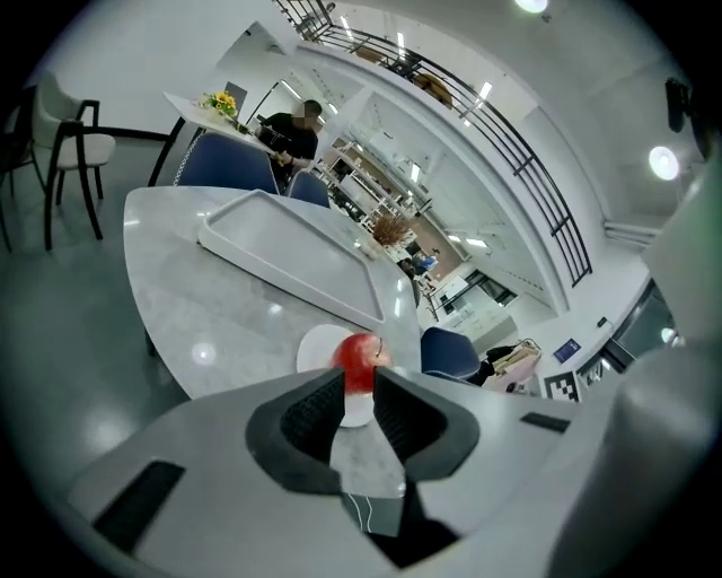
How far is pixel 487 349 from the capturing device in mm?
3142

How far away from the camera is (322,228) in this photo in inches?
22.86

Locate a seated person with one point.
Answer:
[295, 127]

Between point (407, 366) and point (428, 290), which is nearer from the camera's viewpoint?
point (407, 366)

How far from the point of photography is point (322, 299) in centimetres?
27.9

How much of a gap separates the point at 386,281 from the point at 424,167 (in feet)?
14.001

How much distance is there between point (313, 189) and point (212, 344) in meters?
0.863

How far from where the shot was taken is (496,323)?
3024 millimetres

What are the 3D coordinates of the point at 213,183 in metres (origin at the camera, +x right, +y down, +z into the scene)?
(-0.372, -0.265, 0.315)

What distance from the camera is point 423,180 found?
393.2 centimetres

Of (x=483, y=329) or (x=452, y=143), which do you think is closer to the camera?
(x=452, y=143)

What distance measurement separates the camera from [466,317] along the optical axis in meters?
3.984

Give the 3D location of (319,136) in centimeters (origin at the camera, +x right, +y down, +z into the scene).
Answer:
(-64.8, -244.2, 218.5)

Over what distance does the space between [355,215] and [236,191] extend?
16.376 ft

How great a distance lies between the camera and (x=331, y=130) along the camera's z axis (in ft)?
7.049

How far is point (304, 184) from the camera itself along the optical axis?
714mm

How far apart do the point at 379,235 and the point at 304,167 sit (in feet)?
4.171
